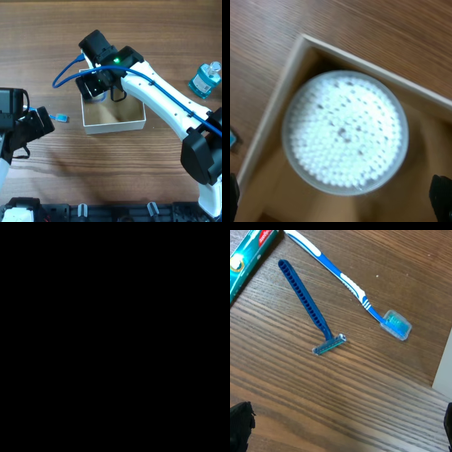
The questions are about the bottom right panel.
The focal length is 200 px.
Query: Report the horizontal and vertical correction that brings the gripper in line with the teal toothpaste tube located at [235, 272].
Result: 12.0 cm to the left; 4.5 cm up
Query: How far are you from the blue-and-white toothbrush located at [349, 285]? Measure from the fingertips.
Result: 16.7 cm
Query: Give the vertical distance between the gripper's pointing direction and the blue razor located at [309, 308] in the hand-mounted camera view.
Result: 0.5 cm up
